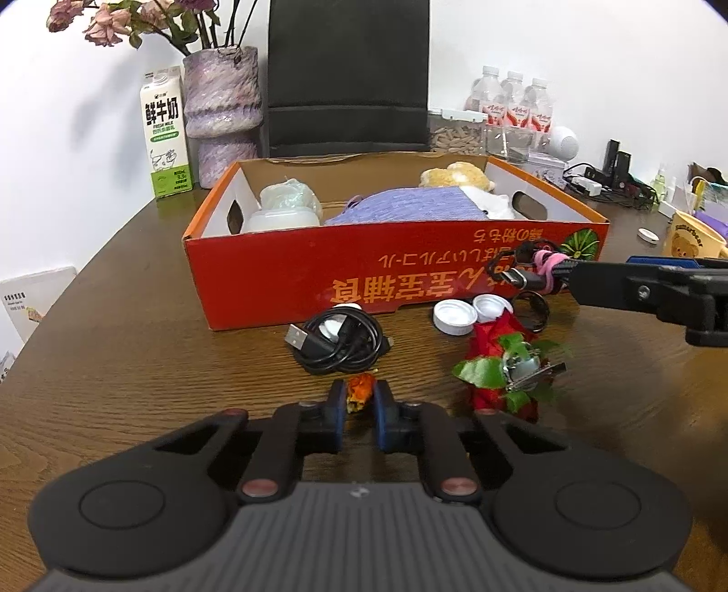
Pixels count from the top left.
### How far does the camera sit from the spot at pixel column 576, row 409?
approx. 167 mm

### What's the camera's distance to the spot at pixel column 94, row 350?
approx. 201 mm

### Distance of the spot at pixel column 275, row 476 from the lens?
approx. 62 mm

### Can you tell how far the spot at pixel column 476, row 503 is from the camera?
approx. 55 mm

